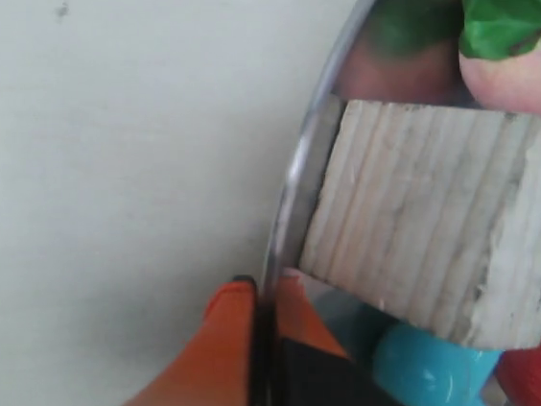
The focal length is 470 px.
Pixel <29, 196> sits 16.8 cm from the camera.
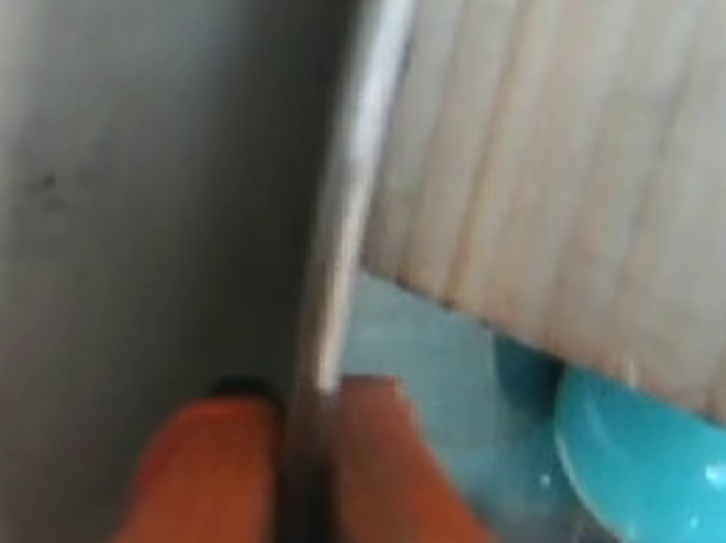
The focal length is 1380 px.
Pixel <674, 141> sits 10.2 cm from the camera.
